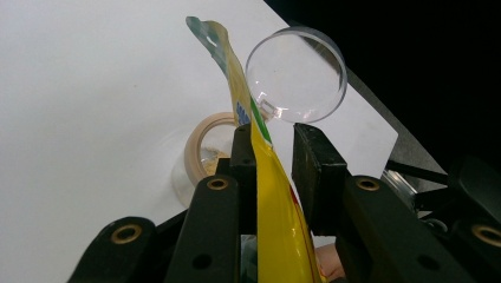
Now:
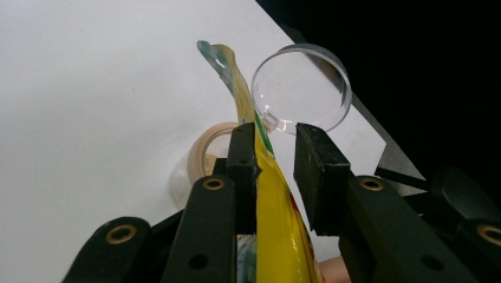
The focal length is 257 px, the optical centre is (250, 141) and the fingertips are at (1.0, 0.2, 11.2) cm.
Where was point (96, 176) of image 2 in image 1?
[98, 172]
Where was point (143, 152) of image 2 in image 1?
[144, 147]
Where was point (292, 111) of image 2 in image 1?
[289, 98]
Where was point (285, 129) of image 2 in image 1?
[282, 116]
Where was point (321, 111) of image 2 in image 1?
[319, 97]
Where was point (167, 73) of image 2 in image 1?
[167, 68]
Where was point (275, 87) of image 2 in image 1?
[271, 73]
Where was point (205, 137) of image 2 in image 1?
[200, 127]
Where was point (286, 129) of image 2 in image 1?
[284, 116]
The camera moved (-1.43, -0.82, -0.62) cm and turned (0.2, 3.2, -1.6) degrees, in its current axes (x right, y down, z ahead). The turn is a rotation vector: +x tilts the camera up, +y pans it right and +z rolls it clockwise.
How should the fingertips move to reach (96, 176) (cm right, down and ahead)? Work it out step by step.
In image 1: (98, 172)
Lens distortion: small
Corrected for the turn = (98, 172) rotated by (-0.2, -3.2, 1.6) degrees = (77, 169)
Parallax in x = 77 − 96 = -19 px
Pixels from centre = 77 − 250 = -173 px
Depth = (focal length × move right − pixels from centre × move ahead) ÷ parallax = (257 × (-1.43) − (-173) × (-0.62)) ÷ (-19) = (-367.51 − 107.26) ÷ (-19) = -474.77 ÷ (-19) = 25.0 cm
Right of the camera = (x − centre x) × depth ÷ focal length = (96 − 250) × 25.0 ÷ 257 = -15.0 cm
Down from the camera = (y − centre y) × depth ÷ focal length = (176 − 141) × 25.0 ÷ 257 = 3.4 cm
From the fingertips = (right, down, depth) − fingertips = (-15.0, 3.4, 25.0) − (1.0, 0.2, 11.2) = (-16.0, 3.2, 13.8) cm
Is that point where the fingertips would close? no
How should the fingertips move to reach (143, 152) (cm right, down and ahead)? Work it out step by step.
In image 1: (144, 147)
Lens distortion: small
Corrected for the turn = (144, 147) rotated by (-0.2, -3.2, 1.6) degrees = (127, 145)
Parallax in x = 127 − 143 = -16 px
Pixels from centre = 127 − 250 = -123 px
Depth = (focal length × move right − pixels from centre × move ahead) ÷ parallax = (257 × (-1.43) − (-123) × (-0.62)) ÷ (-16) = (-367.51 − 76.26) ÷ (-16) = -443.77 ÷ (-16) = 27.7 cm
Right of the camera = (x − centre x) × depth ÷ focal length = (143 − 250) × 27.7 ÷ 257 = -11.5 cm
Down from the camera = (y − centre y) × depth ÷ focal length = (152 − 141) × 27.7 ÷ 257 = 1.2 cm
From the fingertips = (right, down, depth) − fingertips = (-11.5, 1.2, 27.7) − (1.0, 0.2, 11.2) = (-12.5, 1.0, 16.5) cm
Is that point where the fingertips would close? no
